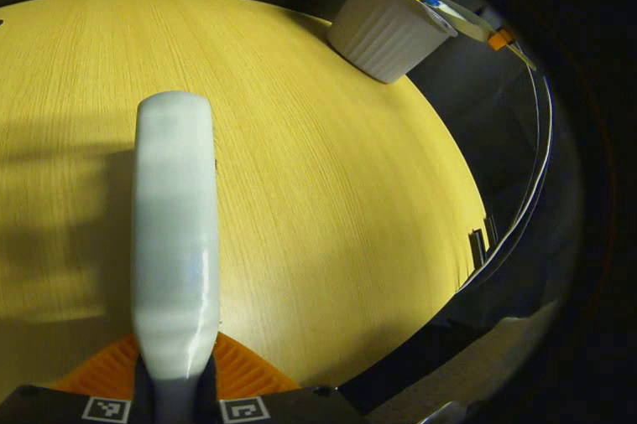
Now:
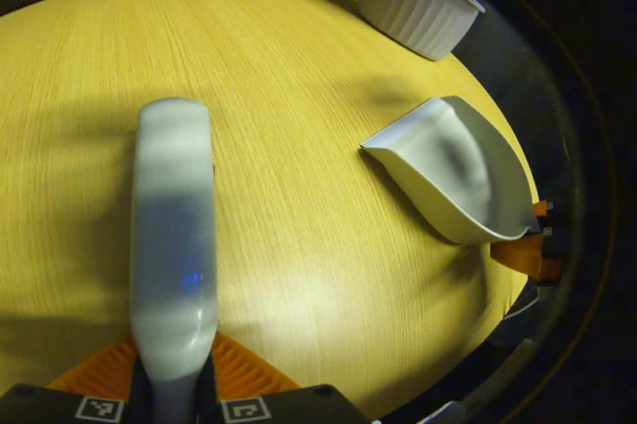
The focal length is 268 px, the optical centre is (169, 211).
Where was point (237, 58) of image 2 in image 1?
[220, 75]
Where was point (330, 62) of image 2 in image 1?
[300, 84]
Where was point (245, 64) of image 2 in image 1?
[227, 81]
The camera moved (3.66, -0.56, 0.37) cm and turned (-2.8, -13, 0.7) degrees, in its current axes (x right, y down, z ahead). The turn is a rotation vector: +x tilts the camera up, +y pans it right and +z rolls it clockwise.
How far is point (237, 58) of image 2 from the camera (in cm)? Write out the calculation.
Same point in image 1: (220, 75)
Lens distortion: too large to triangulate
Depth by eye ≈ 20.6 cm
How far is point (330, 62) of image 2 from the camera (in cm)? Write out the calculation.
Same point in image 1: (300, 84)
Lens distortion: too large to triangulate
Depth by eye ≈ 20.7 cm
